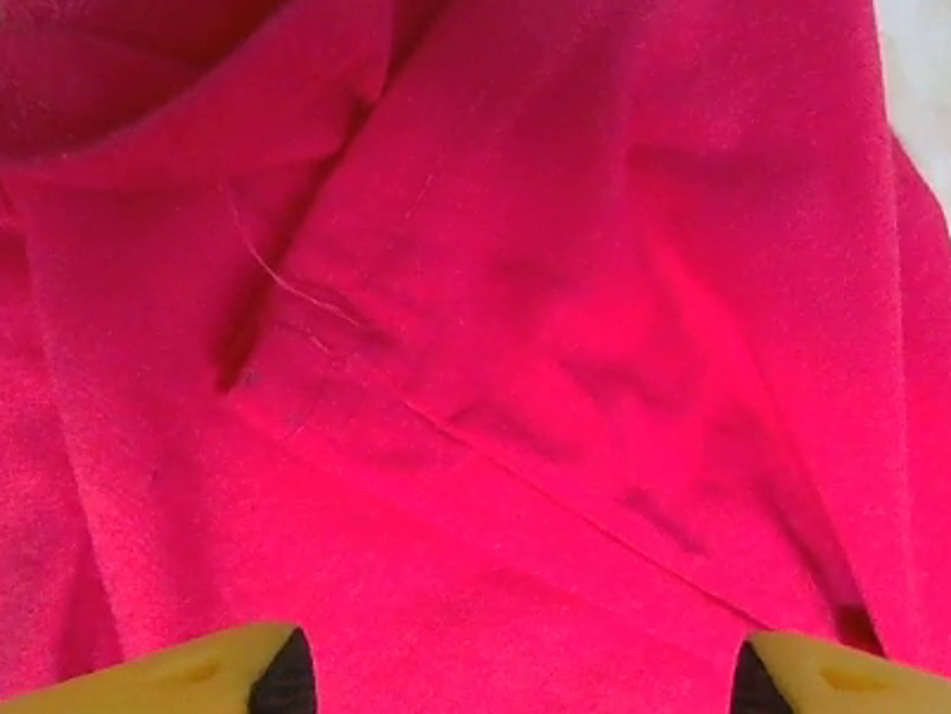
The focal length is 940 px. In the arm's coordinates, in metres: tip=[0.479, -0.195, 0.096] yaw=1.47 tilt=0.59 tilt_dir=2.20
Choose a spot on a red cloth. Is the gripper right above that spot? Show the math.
Red cloth: pixel (406, 252)
Spot straight below the gripper: (341, 514)
Error right in the picture: about 0.011 m
Error up in the picture: about 0.043 m
Picture right, in the arm's axes = (cos(yaw), sin(yaw)) = (cos(1.47), sin(1.47)) = (0.101, 0.995)
Picture up, in the arm's axes = (-sin(yaw), cos(yaw)) = (-0.995, 0.101)
Move = error right * picture right + error up * picture up = 0.011 * (0.101, 0.995) + 0.043 * (-0.995, 0.101) = (-0.042, 0.015) m
Target = tip + move = (0.479, -0.195) + (-0.042, 0.015) = (0.437, -0.180) m
Length of the move = sqrt((-0.042)^2 + 0.015^2) = 0.045 m
Lined up (within 0.02 m)? 0.045 >= 0.02, so no
